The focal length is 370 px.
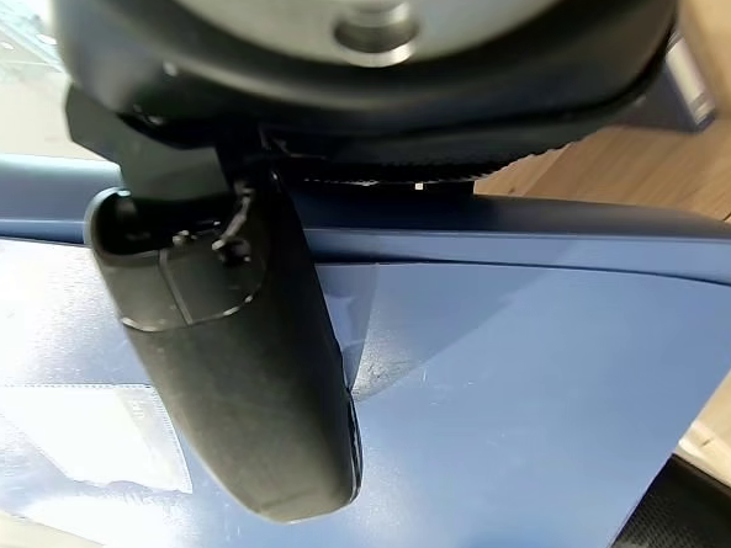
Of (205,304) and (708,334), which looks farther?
(708,334)

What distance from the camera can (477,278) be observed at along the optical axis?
0.090m

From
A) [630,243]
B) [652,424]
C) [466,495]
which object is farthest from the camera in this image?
[466,495]

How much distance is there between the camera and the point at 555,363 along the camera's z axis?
102 millimetres

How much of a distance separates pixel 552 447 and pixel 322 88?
0.424 ft

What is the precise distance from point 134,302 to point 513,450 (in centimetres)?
12.0

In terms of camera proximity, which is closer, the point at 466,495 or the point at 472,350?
the point at 472,350

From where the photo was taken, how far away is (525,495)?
13.9cm

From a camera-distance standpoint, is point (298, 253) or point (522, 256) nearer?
point (298, 253)

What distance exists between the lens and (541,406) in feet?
0.367

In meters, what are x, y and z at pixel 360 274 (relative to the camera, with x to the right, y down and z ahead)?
(-0.001, 0.000, 0.088)

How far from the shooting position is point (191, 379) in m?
0.067

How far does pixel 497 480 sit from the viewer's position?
13.4 centimetres

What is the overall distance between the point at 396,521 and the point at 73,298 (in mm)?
144

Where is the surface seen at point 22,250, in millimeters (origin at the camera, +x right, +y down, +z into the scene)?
(-83, -6, 89)

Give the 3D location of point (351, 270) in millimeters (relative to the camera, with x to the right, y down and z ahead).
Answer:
(-3, -1, 88)

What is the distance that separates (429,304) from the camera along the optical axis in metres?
0.093

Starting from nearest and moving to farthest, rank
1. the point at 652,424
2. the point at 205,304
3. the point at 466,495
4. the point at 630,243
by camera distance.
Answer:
1. the point at 205,304
2. the point at 630,243
3. the point at 652,424
4. the point at 466,495

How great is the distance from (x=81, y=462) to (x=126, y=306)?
0.405 feet

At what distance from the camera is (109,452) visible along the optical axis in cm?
13.5

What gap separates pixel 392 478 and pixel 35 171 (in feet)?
0.480

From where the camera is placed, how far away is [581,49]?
46mm

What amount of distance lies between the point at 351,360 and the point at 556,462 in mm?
84
